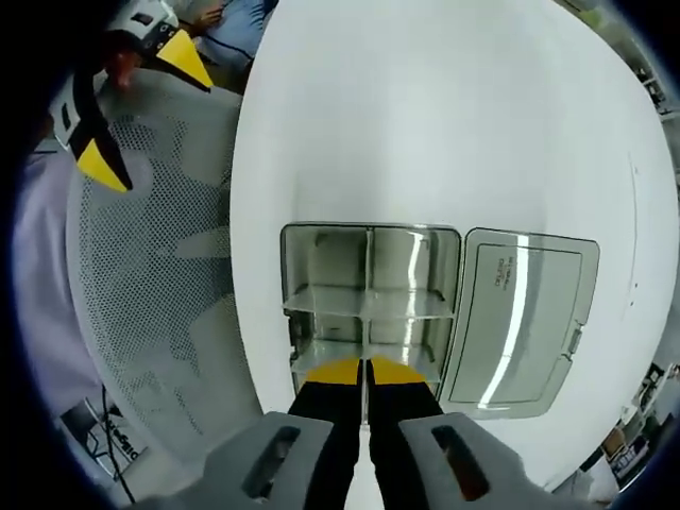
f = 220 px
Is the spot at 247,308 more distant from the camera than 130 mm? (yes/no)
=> yes
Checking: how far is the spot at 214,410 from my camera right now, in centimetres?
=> roughly 18.7 cm
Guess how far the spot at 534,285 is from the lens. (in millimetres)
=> roughly 122 mm
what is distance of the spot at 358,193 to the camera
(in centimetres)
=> roughly 17.6 cm
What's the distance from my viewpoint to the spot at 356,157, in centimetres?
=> roughly 17.1 cm
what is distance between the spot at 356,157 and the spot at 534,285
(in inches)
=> roughly 6.7 in
